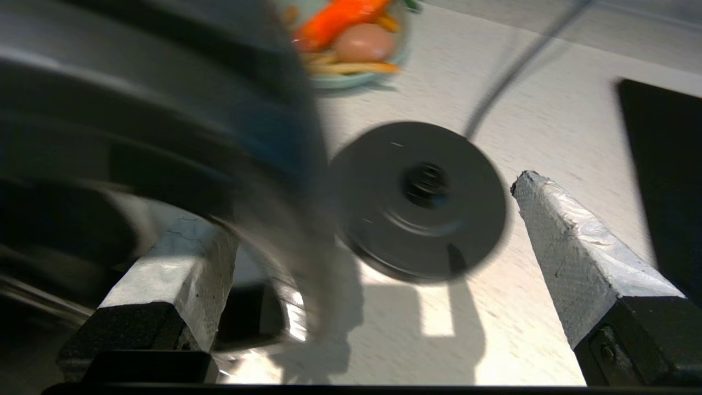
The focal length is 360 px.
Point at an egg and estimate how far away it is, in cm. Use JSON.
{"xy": [364, 44], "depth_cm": 32.8}
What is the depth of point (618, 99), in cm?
37.7
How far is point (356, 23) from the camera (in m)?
0.341
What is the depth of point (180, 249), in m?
0.088
